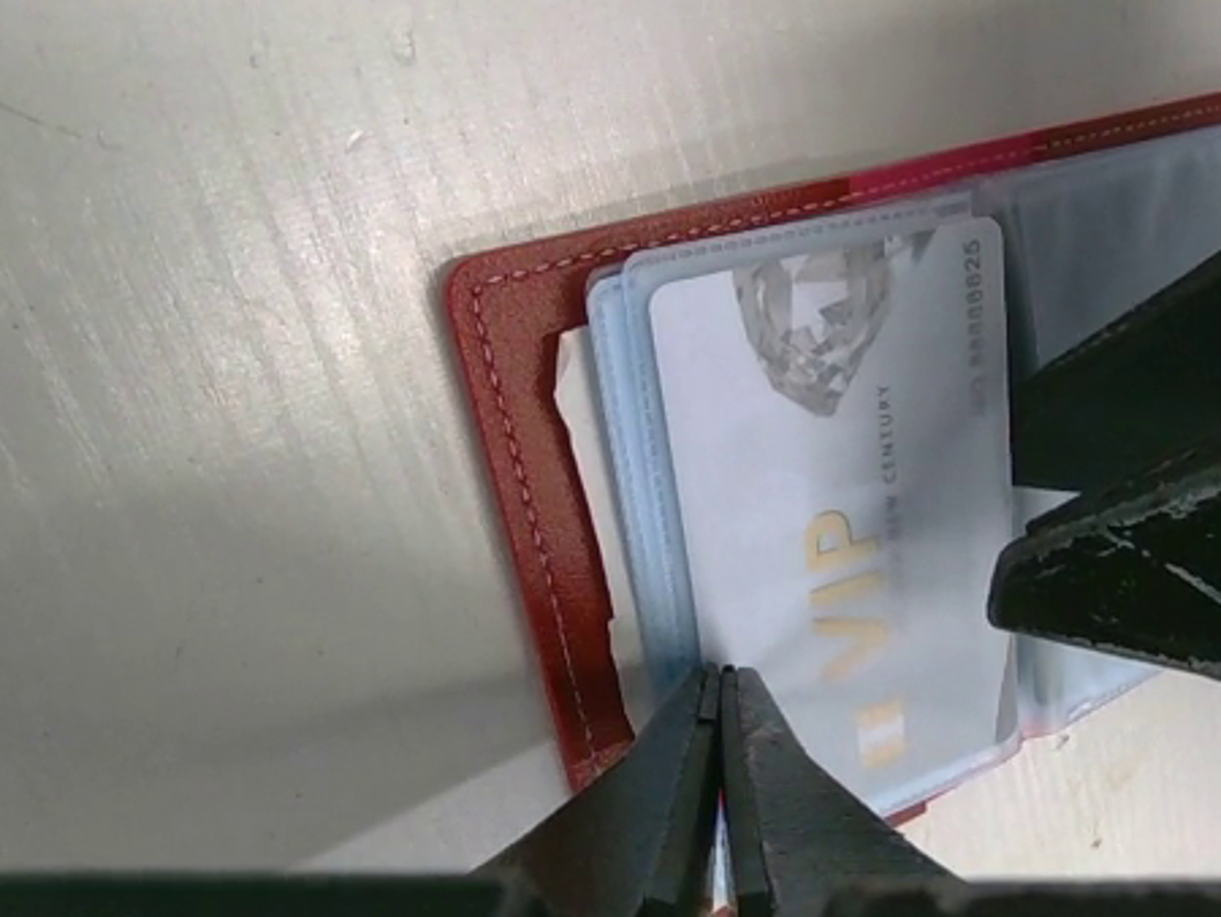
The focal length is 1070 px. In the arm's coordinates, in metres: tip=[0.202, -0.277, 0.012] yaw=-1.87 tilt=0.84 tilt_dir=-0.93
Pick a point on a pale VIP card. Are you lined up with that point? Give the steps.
Pale VIP card: at (837, 381)
Going straight down, the gripper lands at: (690, 677)
Offset right in the picture ≈ 0.017 m
Offset up in the picture ≈ 0.042 m
Picture right, in the arm's axes = (cos(yaw), sin(yaw)) = (cos(-1.87), sin(-1.87)) = (-0.295, -0.956)
Picture up, in the arm's axes = (-sin(yaw), cos(yaw)) = (0.956, -0.295)
Move = offset right × picture right + offset up × picture up = 0.017 × (-0.295, -0.956) + 0.042 × (0.956, -0.295) = (0.035, -0.029) m
New position = tip + move = (0.202, -0.277) + (0.035, -0.029) = (0.237, -0.306) m
Distance to move = √(0.035² + (-0.029)²) = 0.045 m
Lined up (within 0.02 m)? 0.045 ≥ 0.02, so no
